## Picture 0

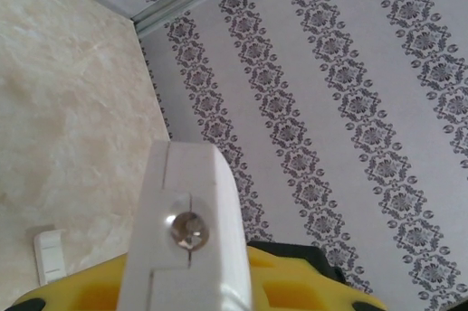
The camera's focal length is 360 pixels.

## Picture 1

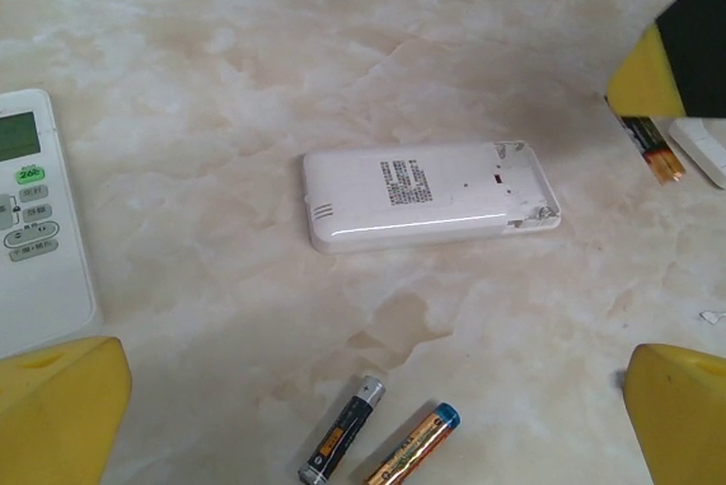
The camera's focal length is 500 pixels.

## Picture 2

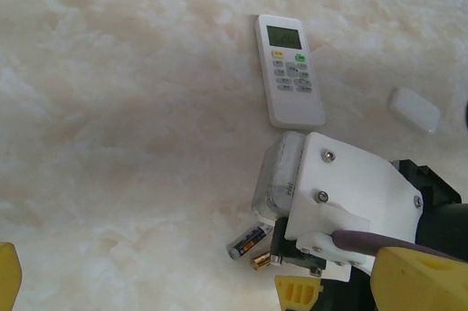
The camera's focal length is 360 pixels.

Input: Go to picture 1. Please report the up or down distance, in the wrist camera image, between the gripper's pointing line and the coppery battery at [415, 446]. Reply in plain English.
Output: 9.4 centimetres down relative to the gripper axis.
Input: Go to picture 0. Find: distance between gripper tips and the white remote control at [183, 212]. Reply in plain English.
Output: My estimate: 3.8 centimetres.
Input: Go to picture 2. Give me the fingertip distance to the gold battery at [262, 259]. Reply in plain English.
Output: About 20.4 centimetres straight-line.
